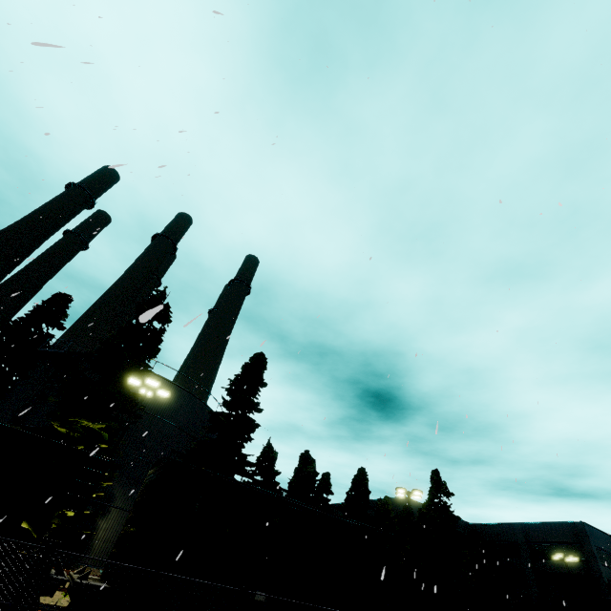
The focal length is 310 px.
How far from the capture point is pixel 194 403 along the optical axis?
2781 centimetres

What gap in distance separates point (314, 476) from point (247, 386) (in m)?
23.8

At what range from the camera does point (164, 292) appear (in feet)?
85.7

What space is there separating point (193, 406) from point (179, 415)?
5.47 feet

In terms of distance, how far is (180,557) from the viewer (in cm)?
972

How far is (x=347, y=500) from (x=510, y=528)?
29.4m

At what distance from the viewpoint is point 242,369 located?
1038 inches

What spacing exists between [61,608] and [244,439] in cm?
1296

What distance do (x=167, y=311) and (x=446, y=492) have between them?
33457 mm

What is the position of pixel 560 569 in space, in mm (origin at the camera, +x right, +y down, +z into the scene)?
(33725, 34860, 40344)

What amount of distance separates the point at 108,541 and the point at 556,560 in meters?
54.6

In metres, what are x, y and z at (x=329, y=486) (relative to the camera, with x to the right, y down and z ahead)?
(4.11, 30.53, 51.56)

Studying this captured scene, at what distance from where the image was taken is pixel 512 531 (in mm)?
46594

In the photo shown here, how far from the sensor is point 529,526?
45.2m

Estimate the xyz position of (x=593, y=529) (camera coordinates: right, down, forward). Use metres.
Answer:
(39.40, 30.64, 41.81)

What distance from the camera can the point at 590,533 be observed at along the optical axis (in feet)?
134

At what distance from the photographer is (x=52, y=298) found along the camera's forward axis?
2780 cm

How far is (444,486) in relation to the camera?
107 feet
